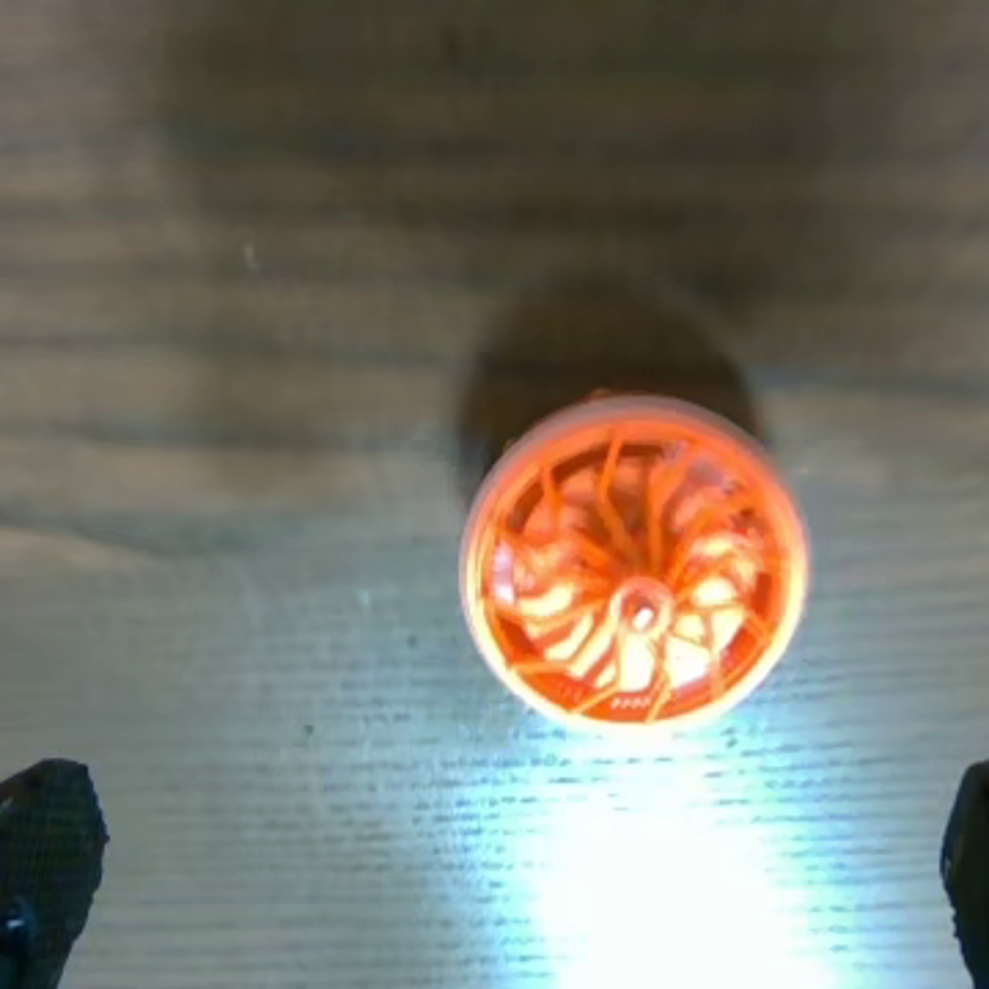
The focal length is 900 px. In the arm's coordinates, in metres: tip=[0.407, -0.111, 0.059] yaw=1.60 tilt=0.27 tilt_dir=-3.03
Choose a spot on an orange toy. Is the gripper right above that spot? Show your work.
Orange toy: pixel (638, 567)
Where the gripper would land: (507, 670)
Error right in the image ≈ 0.019 m
Error up in the image ≈ 0.017 m
Image right, in the arm's axes = (cos(yaw), sin(yaw)) = (cos(1.60), sin(1.60)) = (-0.029, 1.000)
Image up, in the arm's axes = (-sin(yaw), cos(yaw)) = (-1.000, -0.029)
Move = error right × image right + error up × image up = 0.019 × (-0.029, 1.000) + 0.017 × (-1.000, -0.029) = (-0.018, 0.019) m
Target = tip + move = (0.407, -0.111) + (-0.018, 0.019) = (0.389, -0.092) m
Length of the move = √((-0.018)² + 0.019²) = 0.026 m
Lined up (within 0.02 m)? 0.026 ≥ 0.02, so no
